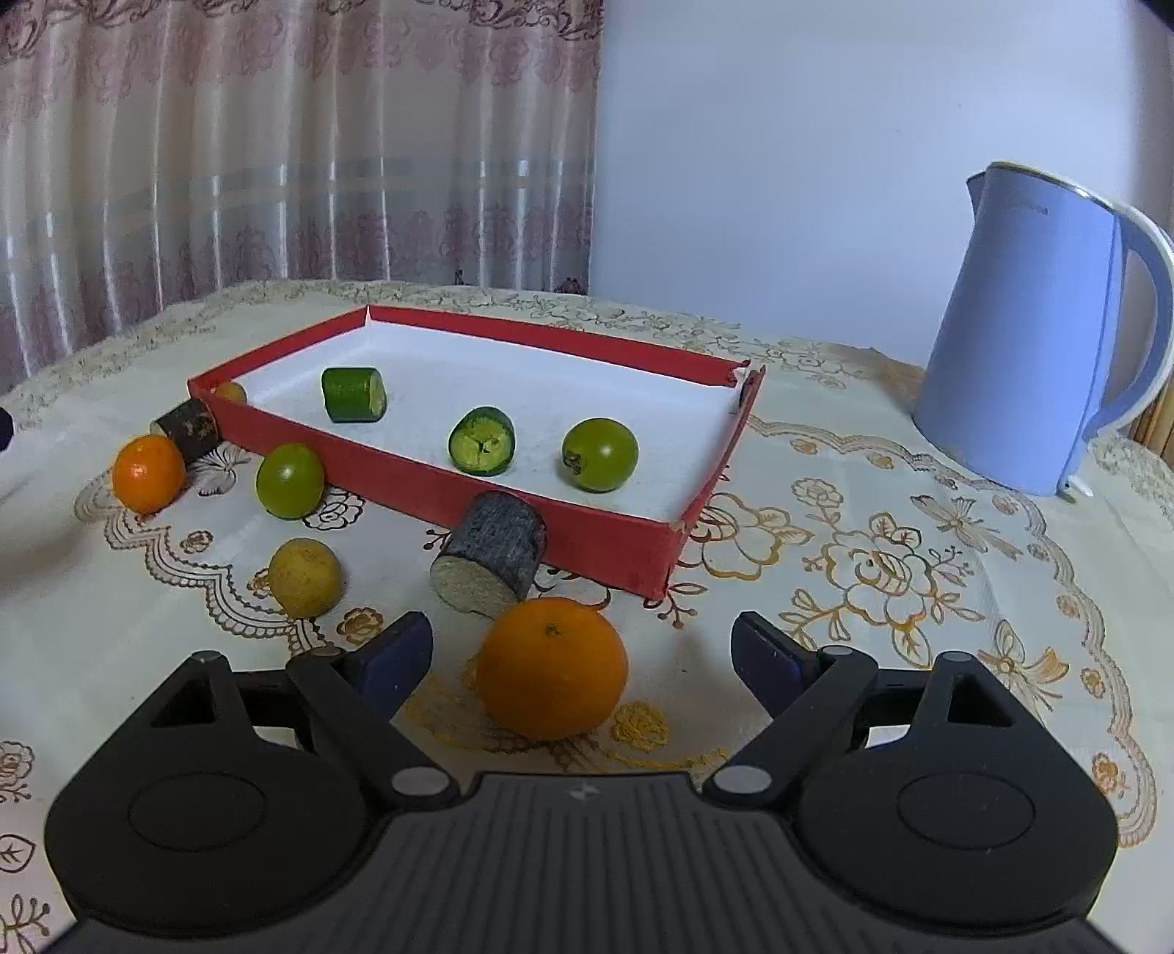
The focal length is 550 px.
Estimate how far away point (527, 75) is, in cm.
94.3
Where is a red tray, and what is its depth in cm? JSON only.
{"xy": [412, 478], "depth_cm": 22.0}
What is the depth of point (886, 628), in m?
0.20
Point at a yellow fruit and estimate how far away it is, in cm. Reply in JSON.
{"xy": [305, 577], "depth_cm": 17.6}
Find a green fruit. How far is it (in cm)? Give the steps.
Position in the image: (600, 453)
Edge pixels: (560, 455), (637, 455)
Apparent span = 637 − 560 = 77 px
Real span ≈ 3.5 cm
Depth = focal length × real span ÷ apparent span = 550 × 3.5 ÷ 77 = 25.0 cm
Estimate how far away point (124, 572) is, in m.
0.19
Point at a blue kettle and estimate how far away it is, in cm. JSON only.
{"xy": [1028, 346], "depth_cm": 27.2}
